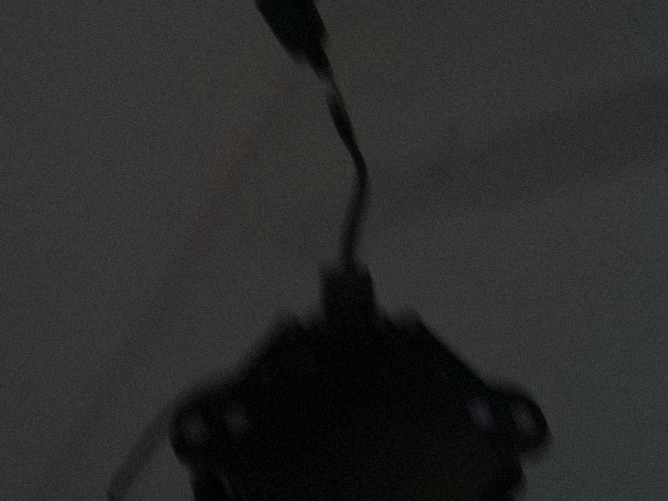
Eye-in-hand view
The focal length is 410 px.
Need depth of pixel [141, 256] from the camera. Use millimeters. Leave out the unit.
463
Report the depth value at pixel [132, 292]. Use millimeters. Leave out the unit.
450
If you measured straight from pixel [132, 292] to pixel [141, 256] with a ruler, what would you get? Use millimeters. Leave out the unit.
42
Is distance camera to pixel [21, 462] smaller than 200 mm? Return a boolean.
False
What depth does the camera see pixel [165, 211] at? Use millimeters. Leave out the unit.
483
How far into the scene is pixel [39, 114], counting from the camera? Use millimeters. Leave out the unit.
390
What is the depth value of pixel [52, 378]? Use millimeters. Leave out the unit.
389
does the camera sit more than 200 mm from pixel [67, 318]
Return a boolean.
True
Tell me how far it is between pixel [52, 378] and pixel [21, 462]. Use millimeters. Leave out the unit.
73
